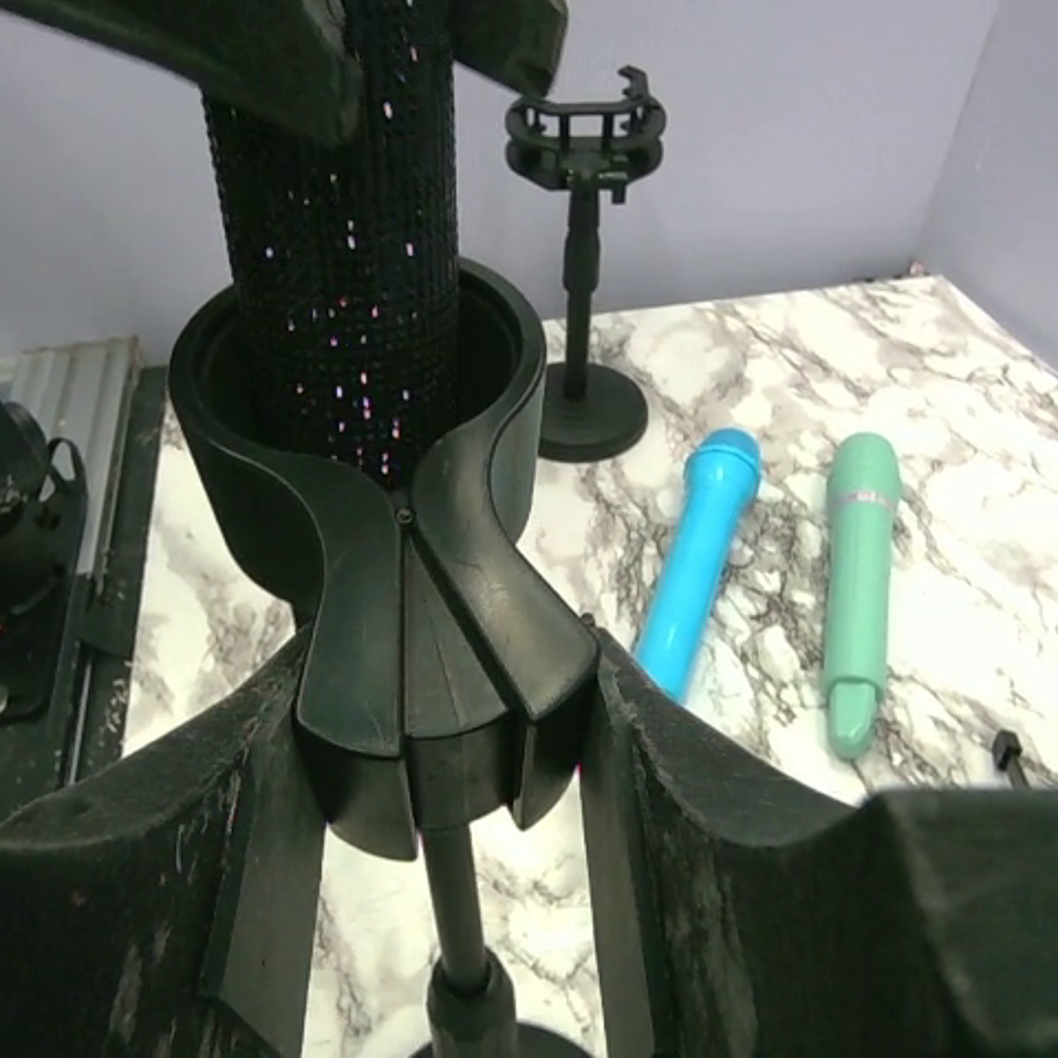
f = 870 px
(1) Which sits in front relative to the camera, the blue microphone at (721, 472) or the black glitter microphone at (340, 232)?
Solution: Closer: the black glitter microphone
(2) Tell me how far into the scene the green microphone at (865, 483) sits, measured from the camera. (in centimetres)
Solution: 53.9 centimetres from the camera.
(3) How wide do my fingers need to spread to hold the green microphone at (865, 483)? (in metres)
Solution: About 0.032 metres, judging by the image.
